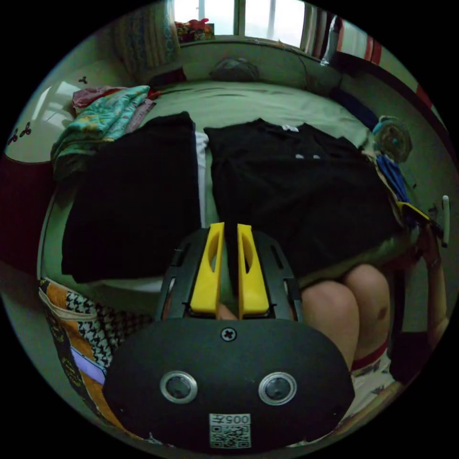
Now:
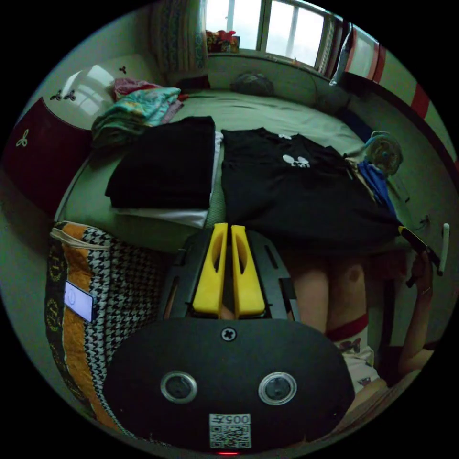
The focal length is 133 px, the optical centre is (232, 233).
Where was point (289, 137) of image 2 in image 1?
[296, 129]
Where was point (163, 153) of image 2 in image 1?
[119, 189]
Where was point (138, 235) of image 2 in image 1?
[123, 304]
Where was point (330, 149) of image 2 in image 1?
[343, 141]
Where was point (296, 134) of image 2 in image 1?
[301, 123]
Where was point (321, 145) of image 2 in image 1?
[332, 136]
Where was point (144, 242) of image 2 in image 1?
[132, 310]
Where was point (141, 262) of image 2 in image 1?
[138, 316]
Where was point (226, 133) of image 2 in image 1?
[212, 133]
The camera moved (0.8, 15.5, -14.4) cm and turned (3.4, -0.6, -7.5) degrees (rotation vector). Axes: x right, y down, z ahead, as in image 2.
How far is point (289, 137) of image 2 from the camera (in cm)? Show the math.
Match in image 1: (296, 129)
Lens distortion: too large to triangulate
Estimated depth ~ 60.5 cm
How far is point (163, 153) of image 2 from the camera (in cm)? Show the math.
Match in image 1: (119, 189)
Lens distortion: too large to triangulate
Estimated depth ~ 35.7 cm
